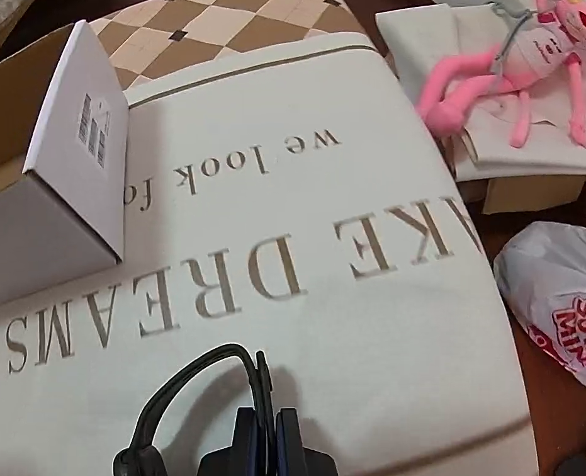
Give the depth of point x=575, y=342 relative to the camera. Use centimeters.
40.0 centimeters
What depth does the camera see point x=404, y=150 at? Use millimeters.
185 millimeters
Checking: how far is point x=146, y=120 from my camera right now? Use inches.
8.4 inches
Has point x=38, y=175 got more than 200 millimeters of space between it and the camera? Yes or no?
no
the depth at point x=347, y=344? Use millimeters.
140 millimeters
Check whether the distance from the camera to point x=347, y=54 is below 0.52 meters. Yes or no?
yes
